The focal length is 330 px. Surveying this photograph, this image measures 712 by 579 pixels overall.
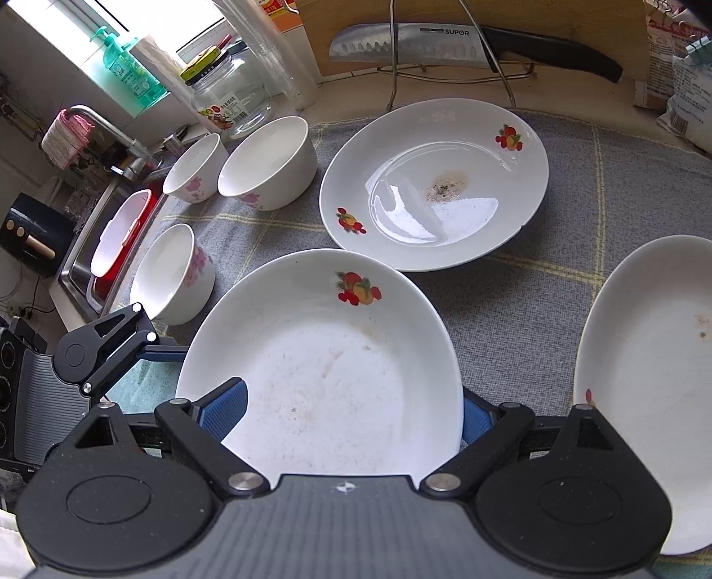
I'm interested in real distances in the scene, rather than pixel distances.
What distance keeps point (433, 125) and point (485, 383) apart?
0.736ft

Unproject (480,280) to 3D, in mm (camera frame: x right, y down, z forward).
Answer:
(84, -6, 215)

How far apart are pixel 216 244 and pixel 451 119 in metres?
0.28

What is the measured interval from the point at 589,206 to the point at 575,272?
0.196 ft

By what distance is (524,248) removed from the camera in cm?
21.0

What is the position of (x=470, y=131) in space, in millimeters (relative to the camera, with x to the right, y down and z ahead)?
(101, -139, 260)

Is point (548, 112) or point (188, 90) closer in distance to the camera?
point (548, 112)

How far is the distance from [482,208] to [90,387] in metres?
0.31

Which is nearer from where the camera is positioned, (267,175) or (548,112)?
(548,112)

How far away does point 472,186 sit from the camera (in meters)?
0.24

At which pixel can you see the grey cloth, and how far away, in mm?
(514, 313), 195 mm

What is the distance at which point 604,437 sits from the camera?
64mm

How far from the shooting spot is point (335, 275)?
0.17 metres

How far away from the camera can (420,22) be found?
0.24m

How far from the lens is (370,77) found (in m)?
0.41

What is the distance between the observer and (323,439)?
0.15 meters

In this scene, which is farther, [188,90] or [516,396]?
[188,90]

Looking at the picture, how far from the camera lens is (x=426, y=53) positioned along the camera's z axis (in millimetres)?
263
